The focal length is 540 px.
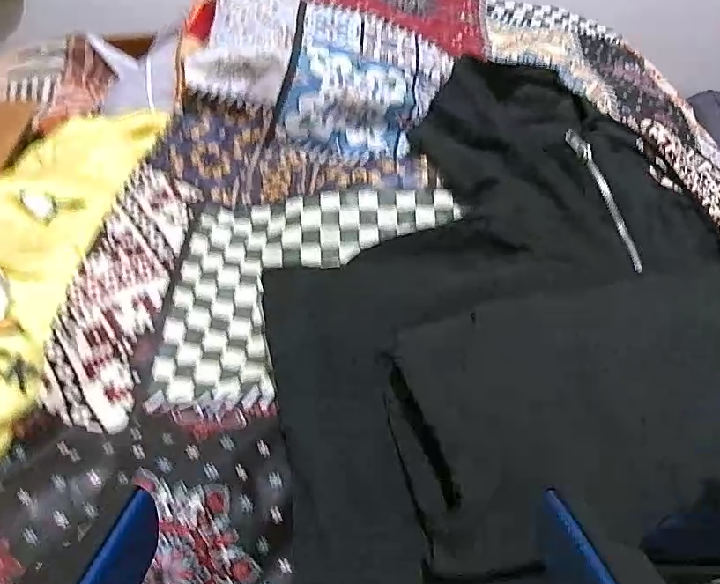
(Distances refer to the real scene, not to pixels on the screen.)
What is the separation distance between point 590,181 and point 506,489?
0.836 feet

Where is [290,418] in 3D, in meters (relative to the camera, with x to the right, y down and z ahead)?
(-0.034, 0.062, 0.262)

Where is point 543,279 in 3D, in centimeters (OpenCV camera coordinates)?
(11.6, -0.9, 33.1)

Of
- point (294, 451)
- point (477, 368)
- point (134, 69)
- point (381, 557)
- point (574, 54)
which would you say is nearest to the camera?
point (381, 557)

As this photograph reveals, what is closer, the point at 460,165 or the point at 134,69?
the point at 460,165

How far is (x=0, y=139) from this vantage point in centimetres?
54.9

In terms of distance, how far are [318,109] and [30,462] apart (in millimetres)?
393

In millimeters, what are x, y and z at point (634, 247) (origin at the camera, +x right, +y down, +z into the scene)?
(196, -36, 351)

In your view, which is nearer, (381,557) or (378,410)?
(381,557)

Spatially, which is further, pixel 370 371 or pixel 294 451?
pixel 370 371

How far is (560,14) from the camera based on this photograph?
2.402ft

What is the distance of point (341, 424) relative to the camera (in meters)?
0.258

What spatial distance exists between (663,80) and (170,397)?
2.717ft

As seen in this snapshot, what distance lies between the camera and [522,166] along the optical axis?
0.403 metres

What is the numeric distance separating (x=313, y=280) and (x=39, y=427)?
0.614 ft

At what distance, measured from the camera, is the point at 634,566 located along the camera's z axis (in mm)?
75

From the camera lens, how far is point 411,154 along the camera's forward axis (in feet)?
1.571

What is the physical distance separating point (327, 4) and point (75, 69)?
1.601 ft

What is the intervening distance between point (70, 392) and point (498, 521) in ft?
0.793

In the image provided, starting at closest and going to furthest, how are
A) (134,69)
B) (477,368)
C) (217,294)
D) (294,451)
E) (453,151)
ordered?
1. (294,451)
2. (477,368)
3. (217,294)
4. (453,151)
5. (134,69)

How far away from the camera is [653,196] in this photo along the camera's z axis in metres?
0.381

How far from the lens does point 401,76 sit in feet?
1.778

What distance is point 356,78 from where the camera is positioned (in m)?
0.511
